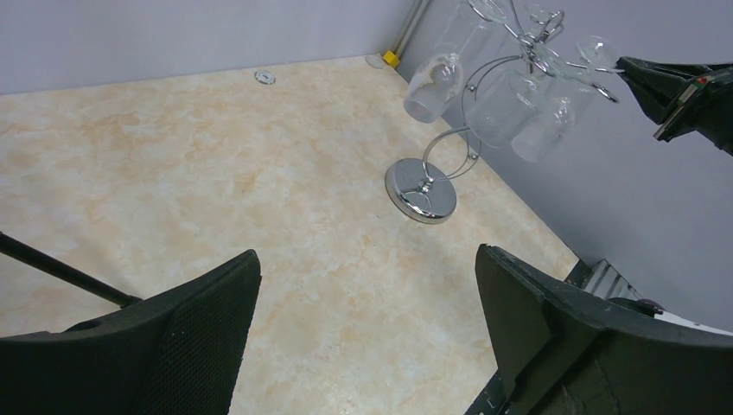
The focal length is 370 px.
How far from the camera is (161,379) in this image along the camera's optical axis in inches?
3.03

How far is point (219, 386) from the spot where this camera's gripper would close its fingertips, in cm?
6.9

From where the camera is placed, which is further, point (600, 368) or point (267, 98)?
point (267, 98)

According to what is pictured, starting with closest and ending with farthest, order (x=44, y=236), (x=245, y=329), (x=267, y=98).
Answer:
1. (x=245, y=329)
2. (x=44, y=236)
3. (x=267, y=98)

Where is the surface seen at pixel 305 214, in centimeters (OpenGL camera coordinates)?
(-10.5, -1.1, -58.4)

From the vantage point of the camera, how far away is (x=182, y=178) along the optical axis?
0.533 meters

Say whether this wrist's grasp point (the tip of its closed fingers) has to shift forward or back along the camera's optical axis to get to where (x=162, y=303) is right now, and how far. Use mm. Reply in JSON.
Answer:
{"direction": "back", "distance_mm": 59}

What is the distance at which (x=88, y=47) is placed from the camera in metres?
0.523

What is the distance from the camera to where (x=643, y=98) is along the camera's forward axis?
42.9cm

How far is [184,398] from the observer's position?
86 millimetres

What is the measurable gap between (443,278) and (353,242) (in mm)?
165

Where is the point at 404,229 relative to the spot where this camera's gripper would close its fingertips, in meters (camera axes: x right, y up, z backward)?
(0.056, -0.019, -0.502)

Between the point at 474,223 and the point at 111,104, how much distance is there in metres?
0.651

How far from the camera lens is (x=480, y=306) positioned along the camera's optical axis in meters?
0.617

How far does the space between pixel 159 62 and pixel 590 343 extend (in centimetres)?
71.5

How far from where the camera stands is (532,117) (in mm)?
440

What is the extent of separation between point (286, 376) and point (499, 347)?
14.71 inches

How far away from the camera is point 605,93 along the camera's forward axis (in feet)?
1.503

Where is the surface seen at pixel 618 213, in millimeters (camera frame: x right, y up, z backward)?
(526, -14, -792)

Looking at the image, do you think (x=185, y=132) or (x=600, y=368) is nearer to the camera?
(x=600, y=368)

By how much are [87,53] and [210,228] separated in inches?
12.29

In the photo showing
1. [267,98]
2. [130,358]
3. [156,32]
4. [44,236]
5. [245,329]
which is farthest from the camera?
[267,98]

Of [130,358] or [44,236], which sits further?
[44,236]

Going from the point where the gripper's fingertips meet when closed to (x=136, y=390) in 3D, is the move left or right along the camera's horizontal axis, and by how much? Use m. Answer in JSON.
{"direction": "left", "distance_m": 0.044}

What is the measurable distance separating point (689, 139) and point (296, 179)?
70.5 cm

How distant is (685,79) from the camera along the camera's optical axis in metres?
0.387

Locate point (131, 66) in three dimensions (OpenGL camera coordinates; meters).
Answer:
(-0.379, 0.223, -0.582)
